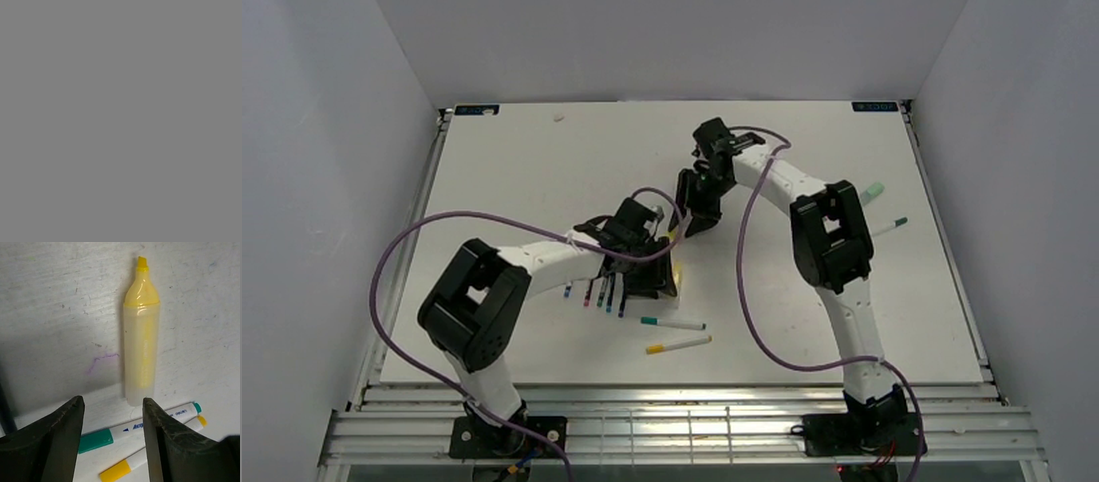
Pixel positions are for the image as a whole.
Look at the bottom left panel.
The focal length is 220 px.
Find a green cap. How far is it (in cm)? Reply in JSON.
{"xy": [94, 440], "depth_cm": 18.0}
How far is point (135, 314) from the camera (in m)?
0.131
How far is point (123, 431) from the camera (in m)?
0.187
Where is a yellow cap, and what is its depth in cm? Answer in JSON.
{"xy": [116, 471], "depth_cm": 21.5}
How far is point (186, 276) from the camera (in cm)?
14.5
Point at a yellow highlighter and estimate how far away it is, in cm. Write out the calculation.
Position in the image: (141, 348)
Opposite edges: (134, 406), (145, 258)
Span in the image = sqrt((145 - 134)^2 + (406 - 258)^2) = 148 px
Physical span: about 10.2 cm
Distance from the camera = focal length * physical span / span in the image = 220 * 10.2 / 148 = 15.2 cm
